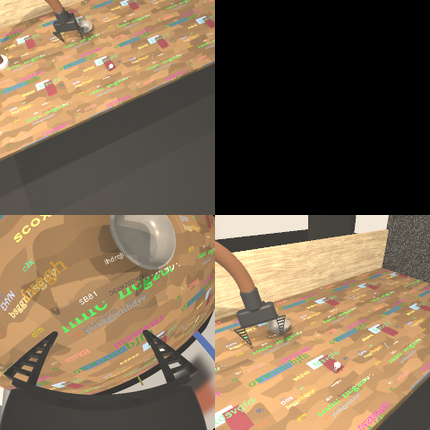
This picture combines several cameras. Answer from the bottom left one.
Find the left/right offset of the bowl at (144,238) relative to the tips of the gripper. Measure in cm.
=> right: 6
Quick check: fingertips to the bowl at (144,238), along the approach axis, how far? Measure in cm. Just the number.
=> 3
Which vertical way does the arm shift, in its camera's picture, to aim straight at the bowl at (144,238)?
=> up
